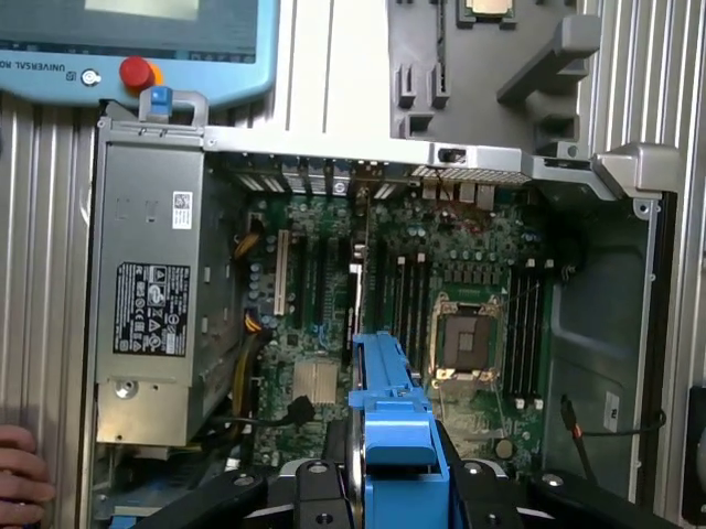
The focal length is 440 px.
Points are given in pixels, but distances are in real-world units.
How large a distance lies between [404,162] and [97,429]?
0.287 meters

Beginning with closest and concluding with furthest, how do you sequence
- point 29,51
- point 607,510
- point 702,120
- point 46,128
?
point 607,510, point 29,51, point 46,128, point 702,120

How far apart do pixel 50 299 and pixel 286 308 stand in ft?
0.851

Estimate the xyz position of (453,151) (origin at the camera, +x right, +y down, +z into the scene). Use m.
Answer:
(0.072, -0.083, 0.305)

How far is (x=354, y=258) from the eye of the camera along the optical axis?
396 millimetres

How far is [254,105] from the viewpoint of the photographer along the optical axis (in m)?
0.463

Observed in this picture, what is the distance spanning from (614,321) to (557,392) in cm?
12.0

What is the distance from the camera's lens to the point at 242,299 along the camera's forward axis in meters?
0.439

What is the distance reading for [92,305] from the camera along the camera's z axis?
0.297 meters

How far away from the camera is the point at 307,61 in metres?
0.466

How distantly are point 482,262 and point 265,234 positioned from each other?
23.0 centimetres

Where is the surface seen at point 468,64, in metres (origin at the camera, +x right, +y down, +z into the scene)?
(0.126, -0.223, 0.469)

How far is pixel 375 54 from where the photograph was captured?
0.469m

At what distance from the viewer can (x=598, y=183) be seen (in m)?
0.326

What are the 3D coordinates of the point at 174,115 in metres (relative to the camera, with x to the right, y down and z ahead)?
(-0.137, -0.120, 0.334)

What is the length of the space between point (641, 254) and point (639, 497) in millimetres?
182

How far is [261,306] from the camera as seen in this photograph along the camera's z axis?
1.467ft

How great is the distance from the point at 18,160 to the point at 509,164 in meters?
0.496

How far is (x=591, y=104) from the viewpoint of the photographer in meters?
0.485

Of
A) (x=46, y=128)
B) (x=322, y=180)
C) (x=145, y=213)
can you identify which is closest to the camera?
(x=145, y=213)

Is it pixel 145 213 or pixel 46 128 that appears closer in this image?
pixel 145 213

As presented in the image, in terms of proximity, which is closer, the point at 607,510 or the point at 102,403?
the point at 607,510

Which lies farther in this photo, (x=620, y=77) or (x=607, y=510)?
(x=620, y=77)
